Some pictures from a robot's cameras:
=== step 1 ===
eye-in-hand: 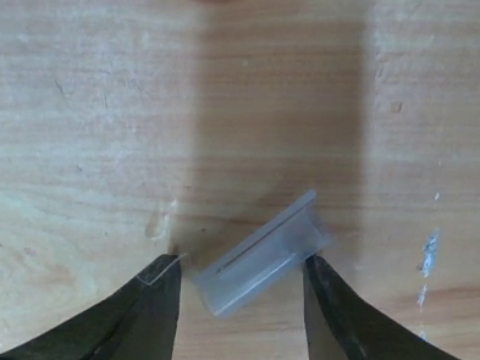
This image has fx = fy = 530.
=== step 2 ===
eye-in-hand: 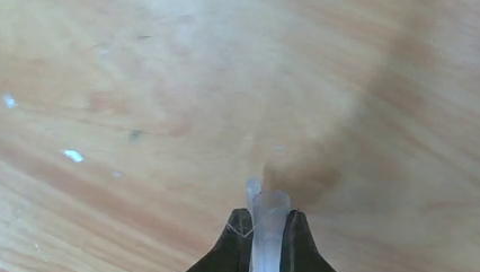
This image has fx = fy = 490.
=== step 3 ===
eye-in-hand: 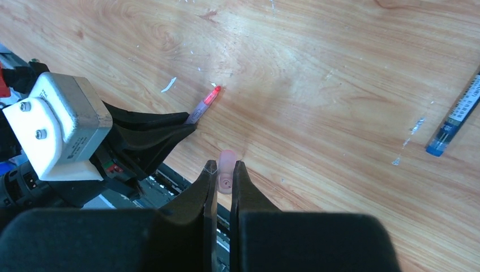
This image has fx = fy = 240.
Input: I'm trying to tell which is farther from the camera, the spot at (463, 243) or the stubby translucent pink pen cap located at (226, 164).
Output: The spot at (463, 243)
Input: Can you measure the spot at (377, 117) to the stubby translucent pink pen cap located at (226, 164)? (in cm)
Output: Around 13.5cm
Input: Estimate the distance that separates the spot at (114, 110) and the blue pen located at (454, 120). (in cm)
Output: Around 25.9cm
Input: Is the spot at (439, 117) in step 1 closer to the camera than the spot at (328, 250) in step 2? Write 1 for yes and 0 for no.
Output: 1
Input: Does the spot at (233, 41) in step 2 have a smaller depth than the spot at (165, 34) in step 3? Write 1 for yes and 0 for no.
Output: 1
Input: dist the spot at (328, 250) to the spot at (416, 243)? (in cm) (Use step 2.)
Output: Around 2.9cm
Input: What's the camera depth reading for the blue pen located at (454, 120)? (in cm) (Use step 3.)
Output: Around 16.3cm
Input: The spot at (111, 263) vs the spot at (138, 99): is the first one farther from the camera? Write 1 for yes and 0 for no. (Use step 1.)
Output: 1
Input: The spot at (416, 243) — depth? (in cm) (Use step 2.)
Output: Around 14.8cm
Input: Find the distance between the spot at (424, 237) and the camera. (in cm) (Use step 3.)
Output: Around 19.5cm
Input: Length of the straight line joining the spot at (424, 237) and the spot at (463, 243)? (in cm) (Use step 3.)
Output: Around 2.3cm
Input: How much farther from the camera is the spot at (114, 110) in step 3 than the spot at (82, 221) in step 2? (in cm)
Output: 3.1cm
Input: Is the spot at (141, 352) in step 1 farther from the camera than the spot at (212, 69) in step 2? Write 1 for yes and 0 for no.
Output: 0
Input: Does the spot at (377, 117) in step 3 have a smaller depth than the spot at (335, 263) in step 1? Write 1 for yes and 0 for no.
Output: 0
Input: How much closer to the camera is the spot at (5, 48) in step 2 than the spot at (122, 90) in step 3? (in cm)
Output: 20.2cm
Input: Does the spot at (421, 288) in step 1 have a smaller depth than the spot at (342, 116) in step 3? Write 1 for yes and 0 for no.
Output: 1
